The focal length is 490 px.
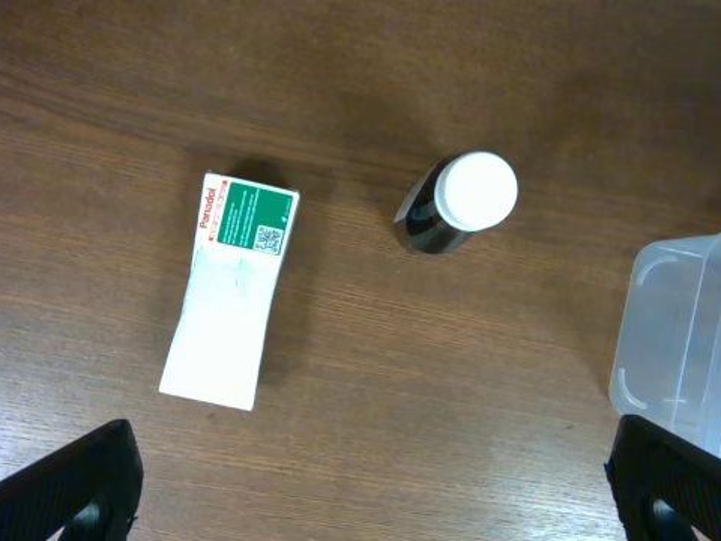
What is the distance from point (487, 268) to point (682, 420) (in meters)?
0.13

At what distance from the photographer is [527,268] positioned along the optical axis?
0.994 ft

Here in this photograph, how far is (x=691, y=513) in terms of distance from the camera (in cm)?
7.0

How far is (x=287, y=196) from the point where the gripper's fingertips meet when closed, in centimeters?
19.2

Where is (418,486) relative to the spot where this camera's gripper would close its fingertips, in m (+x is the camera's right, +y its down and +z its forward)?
(0.033, 0.101, 0.207)

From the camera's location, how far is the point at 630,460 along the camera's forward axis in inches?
3.42

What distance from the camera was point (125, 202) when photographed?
290 mm

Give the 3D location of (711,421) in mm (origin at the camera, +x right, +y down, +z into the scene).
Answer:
(158, 68, 210)

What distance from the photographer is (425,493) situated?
0.30 m

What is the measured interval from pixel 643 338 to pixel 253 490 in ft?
0.87

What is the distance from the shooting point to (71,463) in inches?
3.03

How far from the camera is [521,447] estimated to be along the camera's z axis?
12.00 inches

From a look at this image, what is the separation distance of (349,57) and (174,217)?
0.14 meters

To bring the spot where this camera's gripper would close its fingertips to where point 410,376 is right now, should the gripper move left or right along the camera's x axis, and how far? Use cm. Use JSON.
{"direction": "right", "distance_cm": 2.8}

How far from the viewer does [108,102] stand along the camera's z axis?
0.29m

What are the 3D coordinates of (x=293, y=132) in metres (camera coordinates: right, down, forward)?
(-0.040, -0.082, 0.294)

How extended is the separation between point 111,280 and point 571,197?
11.18 inches

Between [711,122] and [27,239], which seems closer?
[27,239]

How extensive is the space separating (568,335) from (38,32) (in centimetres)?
36.5

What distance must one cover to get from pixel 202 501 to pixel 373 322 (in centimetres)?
14.8

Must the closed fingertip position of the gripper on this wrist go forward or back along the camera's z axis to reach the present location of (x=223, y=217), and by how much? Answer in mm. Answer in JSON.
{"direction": "forward", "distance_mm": 166}

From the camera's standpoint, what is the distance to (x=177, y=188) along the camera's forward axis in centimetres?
29.1

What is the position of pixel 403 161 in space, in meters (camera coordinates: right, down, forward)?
(0.026, -0.067, 0.298)
